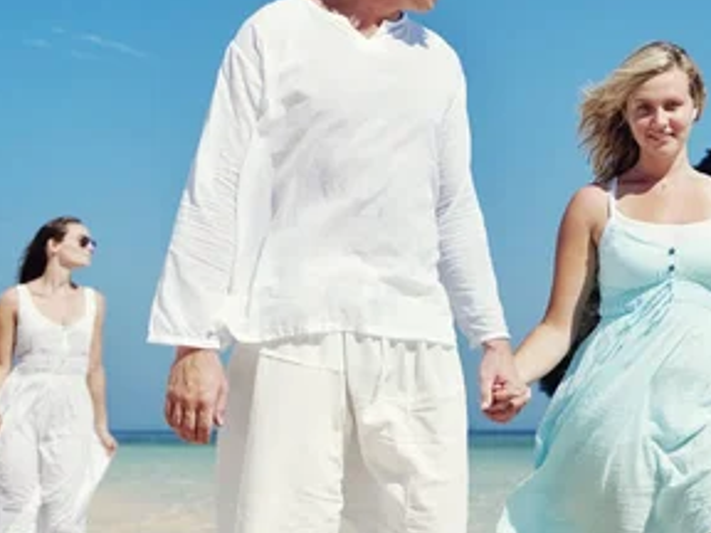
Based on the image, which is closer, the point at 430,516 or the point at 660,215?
the point at 430,516

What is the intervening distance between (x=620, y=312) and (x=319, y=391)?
1.14 metres

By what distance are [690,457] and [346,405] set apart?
3.25 ft

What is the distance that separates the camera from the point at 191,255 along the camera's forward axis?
10.0 feet

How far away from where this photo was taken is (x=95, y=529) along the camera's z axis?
13494 millimetres

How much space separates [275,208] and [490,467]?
2476 centimetres

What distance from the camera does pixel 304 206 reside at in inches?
123

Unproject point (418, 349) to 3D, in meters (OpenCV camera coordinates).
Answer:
(0.13, 0.17, 3.17)

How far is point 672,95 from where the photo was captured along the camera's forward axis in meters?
3.98

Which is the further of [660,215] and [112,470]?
[112,470]

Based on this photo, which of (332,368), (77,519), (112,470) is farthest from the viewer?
(112,470)

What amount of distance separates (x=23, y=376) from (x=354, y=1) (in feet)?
13.6

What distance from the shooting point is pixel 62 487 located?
690 cm

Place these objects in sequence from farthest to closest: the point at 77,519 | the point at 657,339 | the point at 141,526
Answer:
1. the point at 141,526
2. the point at 77,519
3. the point at 657,339

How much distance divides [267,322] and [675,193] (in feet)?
4.52

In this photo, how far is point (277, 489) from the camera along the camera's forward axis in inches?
120

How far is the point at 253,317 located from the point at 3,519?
12.8 feet

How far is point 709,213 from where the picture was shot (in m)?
3.96

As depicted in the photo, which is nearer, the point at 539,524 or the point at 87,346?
the point at 539,524

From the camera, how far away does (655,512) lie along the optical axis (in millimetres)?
3727

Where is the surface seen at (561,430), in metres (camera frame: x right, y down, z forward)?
(0.51, 0.41, 3.90)

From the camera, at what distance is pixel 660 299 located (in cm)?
385

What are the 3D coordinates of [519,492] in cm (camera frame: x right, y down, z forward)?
(42, 57, 397)
